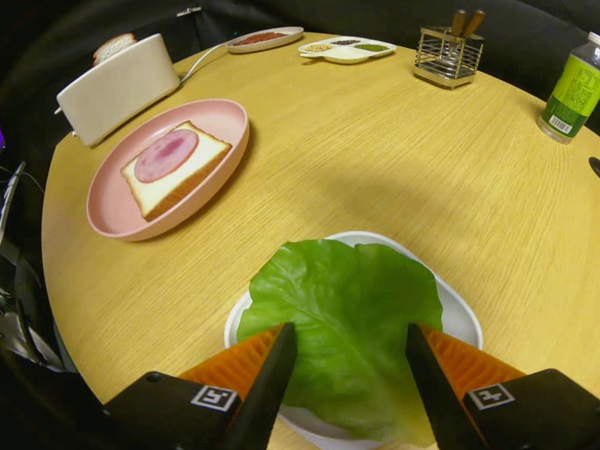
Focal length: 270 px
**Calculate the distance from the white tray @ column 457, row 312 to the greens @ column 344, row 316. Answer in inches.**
3.0in

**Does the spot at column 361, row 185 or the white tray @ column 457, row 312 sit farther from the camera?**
the spot at column 361, row 185

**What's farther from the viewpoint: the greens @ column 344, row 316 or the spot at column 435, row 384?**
the greens @ column 344, row 316

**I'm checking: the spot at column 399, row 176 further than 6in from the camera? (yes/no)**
yes

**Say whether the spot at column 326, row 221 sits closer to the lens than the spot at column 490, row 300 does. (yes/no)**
no

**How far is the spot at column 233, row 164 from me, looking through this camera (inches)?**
8.9in

